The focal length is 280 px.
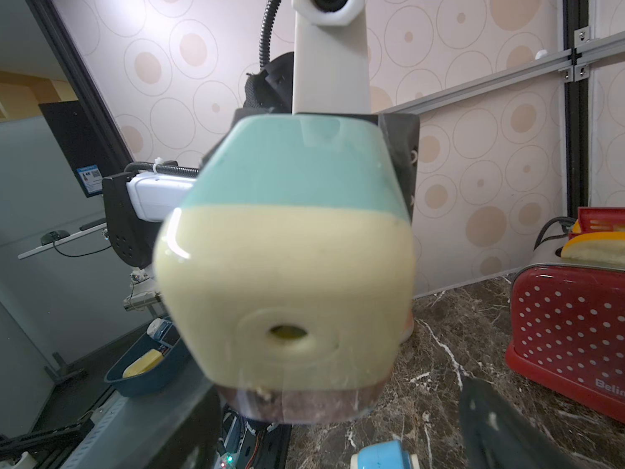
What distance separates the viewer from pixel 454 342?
20.73 inches

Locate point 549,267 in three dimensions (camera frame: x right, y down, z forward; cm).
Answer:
(31.5, 4.0, 33.9)

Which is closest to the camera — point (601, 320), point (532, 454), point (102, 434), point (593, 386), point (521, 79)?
point (532, 454)

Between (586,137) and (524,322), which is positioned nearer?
(524,322)

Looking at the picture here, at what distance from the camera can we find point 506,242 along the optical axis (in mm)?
693

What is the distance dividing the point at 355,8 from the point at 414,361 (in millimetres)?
540

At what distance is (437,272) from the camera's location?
73.9 centimetres

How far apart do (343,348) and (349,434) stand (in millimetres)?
482

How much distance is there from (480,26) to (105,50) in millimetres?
800

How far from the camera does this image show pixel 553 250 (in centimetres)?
36.0

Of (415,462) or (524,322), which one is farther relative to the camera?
(524,322)

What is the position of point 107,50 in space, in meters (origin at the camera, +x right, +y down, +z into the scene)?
(-0.434, -0.368, 0.658)

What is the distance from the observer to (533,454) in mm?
57

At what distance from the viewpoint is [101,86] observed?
0.685m

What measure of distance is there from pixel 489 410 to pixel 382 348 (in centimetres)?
4.1

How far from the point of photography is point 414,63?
591 mm

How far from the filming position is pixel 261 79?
229 millimetres

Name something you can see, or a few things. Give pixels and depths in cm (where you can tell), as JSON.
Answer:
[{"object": "red dotted toaster", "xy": [624, 334], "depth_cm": 27.9}, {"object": "clear tray", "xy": [303, 406]}]
